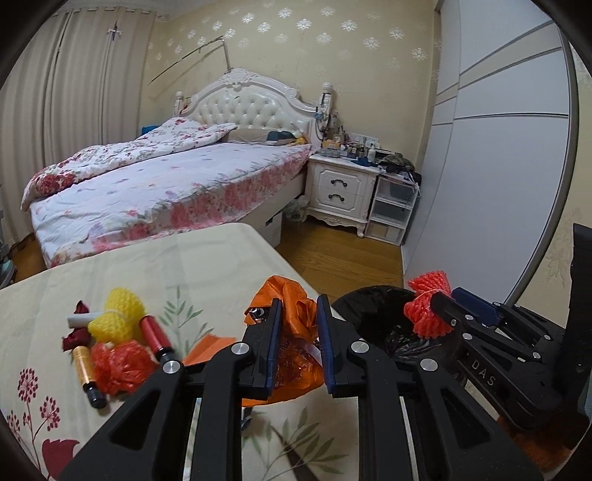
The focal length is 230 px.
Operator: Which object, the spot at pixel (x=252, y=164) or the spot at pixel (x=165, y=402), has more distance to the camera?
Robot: The spot at pixel (x=252, y=164)
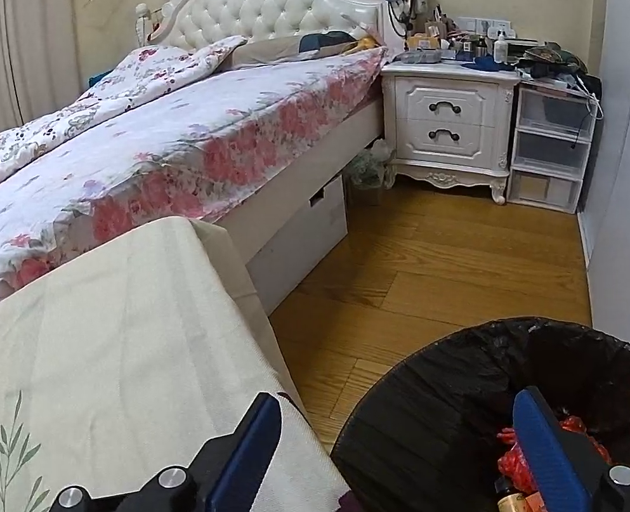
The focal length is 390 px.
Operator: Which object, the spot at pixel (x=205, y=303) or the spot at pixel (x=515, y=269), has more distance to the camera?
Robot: The spot at pixel (x=515, y=269)
